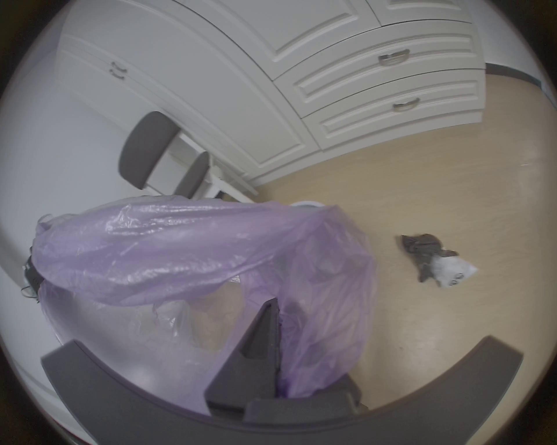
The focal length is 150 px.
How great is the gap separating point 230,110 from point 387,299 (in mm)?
868

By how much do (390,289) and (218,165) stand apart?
38.40 inches

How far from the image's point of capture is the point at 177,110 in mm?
505

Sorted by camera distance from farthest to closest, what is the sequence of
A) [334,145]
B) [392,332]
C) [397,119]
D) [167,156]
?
[167,156], [334,145], [397,119], [392,332]

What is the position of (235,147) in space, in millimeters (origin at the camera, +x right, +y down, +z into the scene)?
(-220, -388, 709)

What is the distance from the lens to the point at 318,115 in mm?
496

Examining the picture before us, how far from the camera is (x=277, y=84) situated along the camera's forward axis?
40.7cm

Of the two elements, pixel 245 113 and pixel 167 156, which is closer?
pixel 245 113

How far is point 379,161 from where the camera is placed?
520mm

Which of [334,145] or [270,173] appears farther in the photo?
[270,173]

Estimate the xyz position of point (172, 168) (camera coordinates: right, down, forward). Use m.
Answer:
(-0.719, -0.367, 0.849)

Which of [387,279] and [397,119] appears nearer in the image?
[387,279]

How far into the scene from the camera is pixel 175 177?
893 mm

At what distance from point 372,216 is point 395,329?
358 mm

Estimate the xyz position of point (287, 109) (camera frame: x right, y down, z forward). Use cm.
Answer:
(3.5, -43.8, 49.4)

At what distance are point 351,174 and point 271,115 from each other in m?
0.414

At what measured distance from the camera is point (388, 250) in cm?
39.2

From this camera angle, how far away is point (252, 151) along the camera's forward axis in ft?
2.376

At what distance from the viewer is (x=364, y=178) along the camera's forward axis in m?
0.541

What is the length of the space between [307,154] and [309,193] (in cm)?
19.8

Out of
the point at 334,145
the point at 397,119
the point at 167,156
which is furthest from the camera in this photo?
the point at 167,156

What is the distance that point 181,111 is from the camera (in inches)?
20.15

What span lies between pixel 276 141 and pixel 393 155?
513mm
